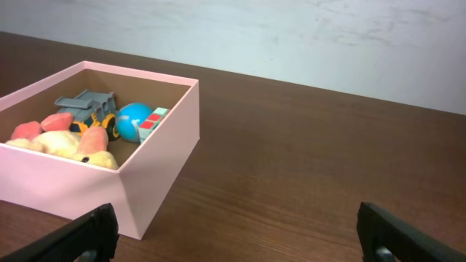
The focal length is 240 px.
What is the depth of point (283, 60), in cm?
57.5
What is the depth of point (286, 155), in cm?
37.0
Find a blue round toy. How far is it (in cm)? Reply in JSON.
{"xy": [135, 112], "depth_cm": 34.1}
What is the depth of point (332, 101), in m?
0.53
